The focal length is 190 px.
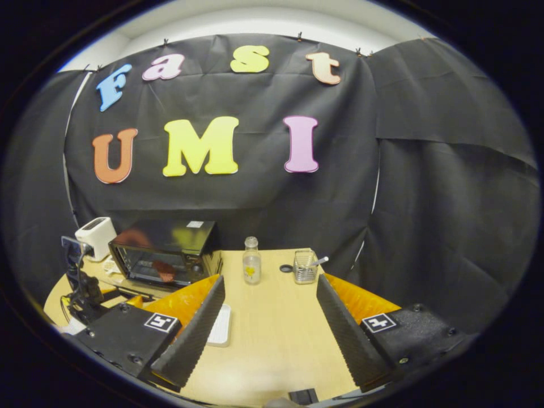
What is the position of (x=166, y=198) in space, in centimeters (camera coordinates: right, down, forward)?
(-49.4, -3.2, 74.8)

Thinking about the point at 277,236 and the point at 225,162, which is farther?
the point at 277,236

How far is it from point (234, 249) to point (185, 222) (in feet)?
1.17

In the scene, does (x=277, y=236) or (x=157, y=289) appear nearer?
(x=157, y=289)

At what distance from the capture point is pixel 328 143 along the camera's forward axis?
788 millimetres

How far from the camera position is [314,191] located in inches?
33.39

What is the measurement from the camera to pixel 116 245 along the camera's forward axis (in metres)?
0.39

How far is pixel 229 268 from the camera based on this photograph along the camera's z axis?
63.6 centimetres

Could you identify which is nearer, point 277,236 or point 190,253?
point 190,253

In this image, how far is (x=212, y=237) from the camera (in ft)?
1.82

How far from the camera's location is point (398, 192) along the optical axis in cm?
69.8

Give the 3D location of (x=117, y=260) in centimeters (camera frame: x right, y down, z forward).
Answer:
(-49.9, 20.3, 39.8)

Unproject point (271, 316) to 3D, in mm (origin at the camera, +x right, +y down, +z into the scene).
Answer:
(0, 354, 415)

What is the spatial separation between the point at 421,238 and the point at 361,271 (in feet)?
1.63

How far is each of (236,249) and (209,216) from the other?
23.7 centimetres

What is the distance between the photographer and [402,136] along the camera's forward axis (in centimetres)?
61.8

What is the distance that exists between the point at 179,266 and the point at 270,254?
373mm

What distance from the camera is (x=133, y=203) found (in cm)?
72.1

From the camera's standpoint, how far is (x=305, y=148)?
2.550 feet

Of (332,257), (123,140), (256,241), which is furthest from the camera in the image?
(332,257)

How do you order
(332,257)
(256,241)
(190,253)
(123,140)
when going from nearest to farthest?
(190,253) → (256,241) → (123,140) → (332,257)

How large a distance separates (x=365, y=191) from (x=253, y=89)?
806 millimetres

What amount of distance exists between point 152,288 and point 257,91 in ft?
3.32
